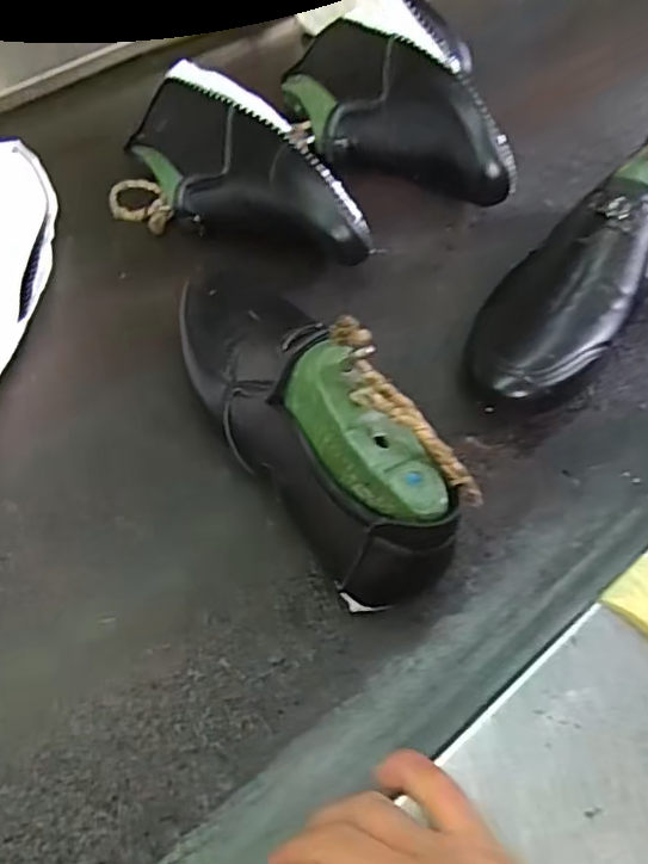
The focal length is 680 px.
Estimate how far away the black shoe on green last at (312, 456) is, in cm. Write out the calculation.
Edge pixels: (210, 271), (434, 582)
True size across the line of sight ≈ 22.3 cm
Apparent size = sqrt((434 - 210)^2 + (582 - 271)^2) = 383 px
Depth = focal length * true size / apparent size = 680 * 22.3 / 383 = 39.6 cm
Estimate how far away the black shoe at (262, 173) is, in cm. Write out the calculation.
Edge pixels: (140, 122), (371, 252)
True size across the line of sight ≈ 21.1 cm
Apparent size = sqrt((371 - 140)^2 + (252 - 122)^2) = 265 px
Depth = focal length * true size / apparent size = 680 * 21.1 / 265 = 54.1 cm
